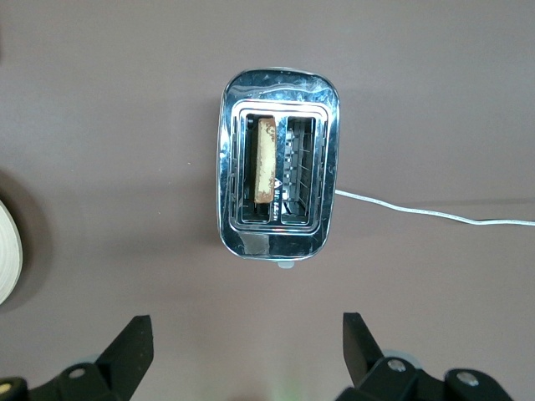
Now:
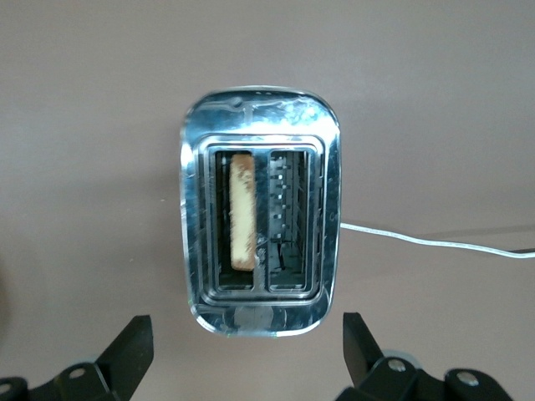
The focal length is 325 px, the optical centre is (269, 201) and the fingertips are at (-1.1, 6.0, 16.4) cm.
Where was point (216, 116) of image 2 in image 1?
[250, 87]
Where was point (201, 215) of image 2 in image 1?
[233, 162]
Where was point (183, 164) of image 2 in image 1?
[222, 122]
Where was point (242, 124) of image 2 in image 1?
[268, 94]
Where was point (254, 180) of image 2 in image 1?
[275, 137]
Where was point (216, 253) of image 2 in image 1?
[242, 192]
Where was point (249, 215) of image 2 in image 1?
[273, 157]
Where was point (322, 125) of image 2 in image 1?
[327, 99]
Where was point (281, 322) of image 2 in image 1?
[288, 250]
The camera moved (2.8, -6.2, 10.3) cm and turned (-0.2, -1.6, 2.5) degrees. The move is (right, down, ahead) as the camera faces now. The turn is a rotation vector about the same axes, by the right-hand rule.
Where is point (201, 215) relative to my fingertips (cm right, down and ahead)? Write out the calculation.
Match in image 1: (233, 162)
Lens distortion: small
With the camera's turn undone = (233, 162) rotated by (0.2, 1.6, -2.5) degrees = (240, 162)
Shift in y = 162 − 215 = -53 px
Pixels from centre = 162 − 201 = -39 px
Depth = (focal length × move down − pixels from centre × move ahead) ÷ shift = (325 × (-6.2) − (-39) × 10.3) ÷ (-53) = (-2015 − (-401.7)) ÷ (-53) = -1613.3 ÷ (-53) = 30.4 cm
Right of the camera = (x − centre x) × depth ÷ focal length = (201 − 269) × 30.4 ÷ 325 = -6.4 cm
Down from the camera = (y − centre y) × depth ÷ focal length = (215 − 201) × 30.4 ÷ 325 = 1.3 cm
Offset = (right, down, depth) − fingertips = (-6.4, 1.3, 30.4) − (-1.1, 6.0, 16.4) = (-5.3, -4.7, 14.0) cm
If I closed now, would that point be between the fingertips? no
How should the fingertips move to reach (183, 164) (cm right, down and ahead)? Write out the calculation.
Match in image 1: (222, 122)
Lens distortion: small
With the camera's turn undone = (222, 122) rotated by (0.2, 1.6, -2.5) degrees = (228, 123)
Shift in x = 228 − 183 = 45 px
Pixels from centre = 228 − 269 = -41 px
Depth = (focal length × move right − pixels from centre × move ahead) ÷ shift = (325 × 2.8 − (-41) × 10.3) ÷ 45 = (910 − (-422.3)) ÷ 45 = 1332.3 ÷ 45 = 29.6 cm
Right of the camera = (x − centre x) × depth ÷ focal length = (183 − 269) × 29.6 ÷ 325 = -7.8 cm
Down from the camera = (y − centre y) × depth ÷ focal length = (164 − 201) × 29.6 ÷ 325 = -3.4 cm
Offset = (right, down, depth) − fingertips = (-7.8, -3.4, 29.6) − (-1.1, 6.0, 16.4) = (-6.7, -9.4, 13.2) cm
If I closed now, would that point be between the fingertips? no
